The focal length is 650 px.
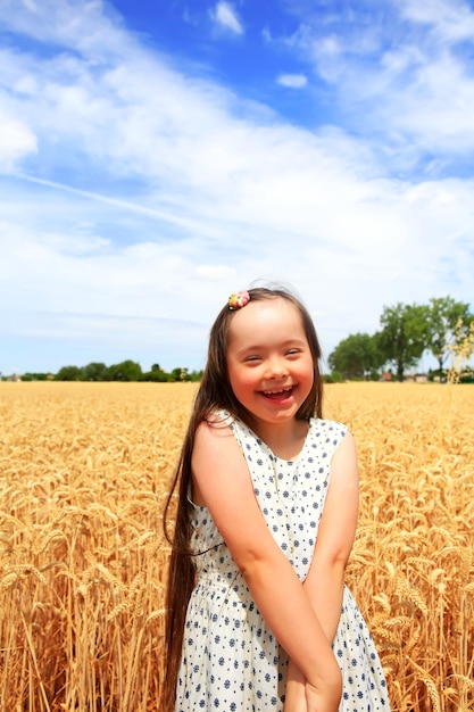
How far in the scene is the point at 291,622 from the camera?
1.73 m

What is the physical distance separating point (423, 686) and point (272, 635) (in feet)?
6.25

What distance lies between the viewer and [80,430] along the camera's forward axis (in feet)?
32.3

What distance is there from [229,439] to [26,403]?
69.1 feet

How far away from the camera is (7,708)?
3.00 meters

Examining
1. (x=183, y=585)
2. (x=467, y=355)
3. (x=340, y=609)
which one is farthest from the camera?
(x=467, y=355)

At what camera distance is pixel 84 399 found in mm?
22984

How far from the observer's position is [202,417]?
2049mm

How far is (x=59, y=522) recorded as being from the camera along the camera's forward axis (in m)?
3.62

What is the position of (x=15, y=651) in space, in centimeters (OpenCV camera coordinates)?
(-104, 139, 304)

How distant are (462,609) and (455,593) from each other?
2.52 feet

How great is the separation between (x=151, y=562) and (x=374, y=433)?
6366mm

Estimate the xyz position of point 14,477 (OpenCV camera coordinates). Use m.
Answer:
(-1.96, 1.06, 5.67)

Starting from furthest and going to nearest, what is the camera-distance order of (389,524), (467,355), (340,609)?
(467,355)
(389,524)
(340,609)

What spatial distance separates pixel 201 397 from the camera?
2.16 m

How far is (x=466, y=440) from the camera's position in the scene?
343 inches

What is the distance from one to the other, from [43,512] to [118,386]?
149ft

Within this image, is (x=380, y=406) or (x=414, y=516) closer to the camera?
(x=414, y=516)

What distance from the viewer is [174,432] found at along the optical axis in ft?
29.9

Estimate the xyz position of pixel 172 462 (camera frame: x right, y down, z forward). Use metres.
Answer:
(-0.61, 1.01, 6.11)

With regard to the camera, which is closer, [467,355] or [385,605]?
[385,605]

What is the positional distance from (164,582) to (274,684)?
5.85 feet

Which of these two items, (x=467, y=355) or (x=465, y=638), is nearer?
(x=465, y=638)
